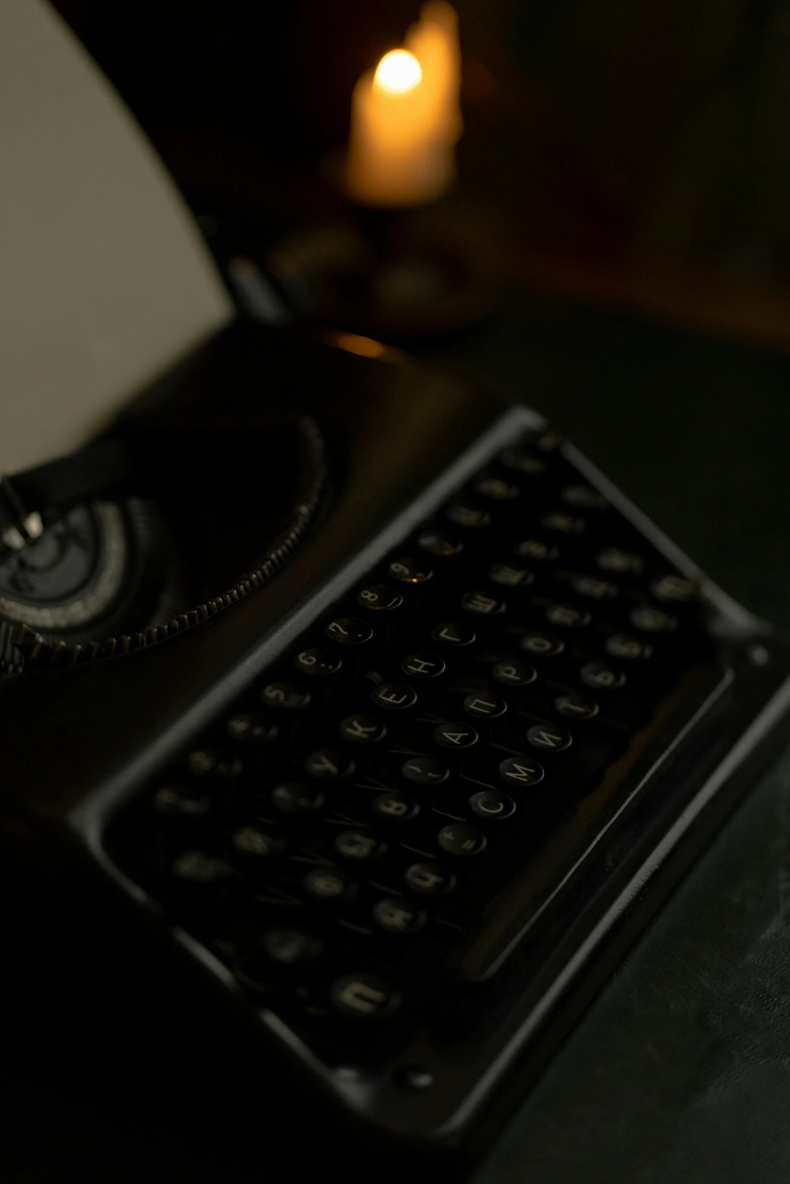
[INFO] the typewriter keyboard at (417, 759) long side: 233 millimeters
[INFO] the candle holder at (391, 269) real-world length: 133 millimeters
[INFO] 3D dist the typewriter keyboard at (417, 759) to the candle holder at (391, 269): 407 millimeters
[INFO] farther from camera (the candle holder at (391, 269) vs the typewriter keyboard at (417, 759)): the candle holder
